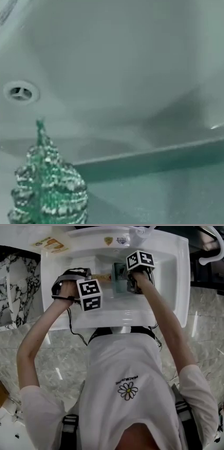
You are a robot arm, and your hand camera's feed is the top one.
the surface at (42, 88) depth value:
105 millimeters
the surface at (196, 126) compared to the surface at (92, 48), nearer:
the surface at (92, 48)
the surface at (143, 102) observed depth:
125 millimeters
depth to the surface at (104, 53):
90 millimeters
